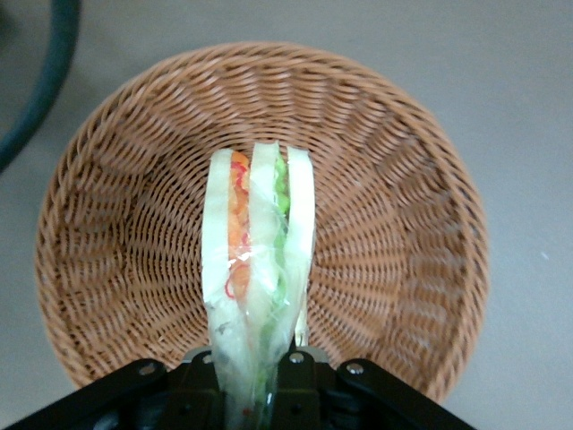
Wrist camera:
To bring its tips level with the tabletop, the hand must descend 4.6 inches.
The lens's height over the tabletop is 10.7 inches.
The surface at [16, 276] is 0.0 inches above the tabletop.
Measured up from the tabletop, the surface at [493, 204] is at 0.0 inches.
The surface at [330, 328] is 0.7 inches above the tabletop.
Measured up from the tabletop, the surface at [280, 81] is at 1.6 inches.
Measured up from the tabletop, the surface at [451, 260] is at 1.9 inches.
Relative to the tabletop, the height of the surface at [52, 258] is 2.1 inches.
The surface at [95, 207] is 1.3 inches above the tabletop.
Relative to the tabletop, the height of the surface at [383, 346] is 0.8 inches.
